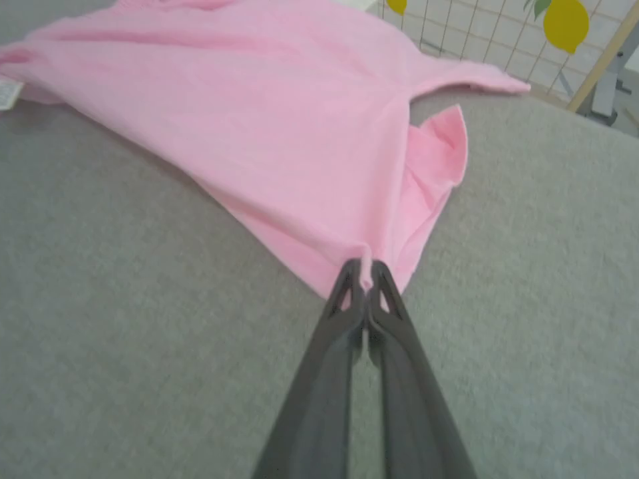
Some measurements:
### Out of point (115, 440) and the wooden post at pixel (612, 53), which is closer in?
point (115, 440)

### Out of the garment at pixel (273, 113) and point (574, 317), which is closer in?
point (574, 317)

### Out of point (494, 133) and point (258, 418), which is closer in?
point (258, 418)

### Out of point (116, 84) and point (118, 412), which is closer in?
point (118, 412)

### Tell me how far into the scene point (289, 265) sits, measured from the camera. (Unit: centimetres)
about 15.5 centimeters

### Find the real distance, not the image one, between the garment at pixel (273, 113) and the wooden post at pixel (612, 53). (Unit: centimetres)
about 65.2 centimeters

